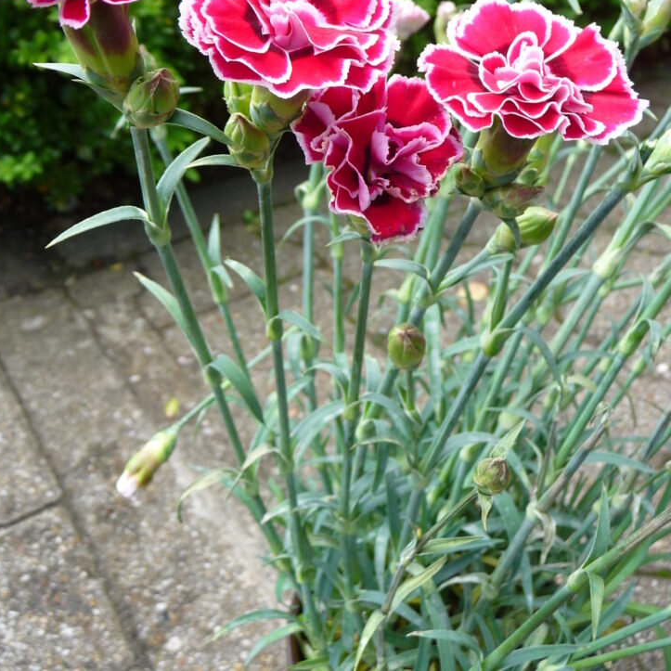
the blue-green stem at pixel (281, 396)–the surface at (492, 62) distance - 0.141 meters
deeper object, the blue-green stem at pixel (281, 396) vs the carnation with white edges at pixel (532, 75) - The blue-green stem
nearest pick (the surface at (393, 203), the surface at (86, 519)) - The surface at (393, 203)
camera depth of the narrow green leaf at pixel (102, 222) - 0.315 meters
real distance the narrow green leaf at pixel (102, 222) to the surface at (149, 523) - 0.289 meters
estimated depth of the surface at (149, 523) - 0.571 meters
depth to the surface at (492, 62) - 0.284 meters
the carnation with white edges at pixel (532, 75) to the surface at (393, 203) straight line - 0.044 meters
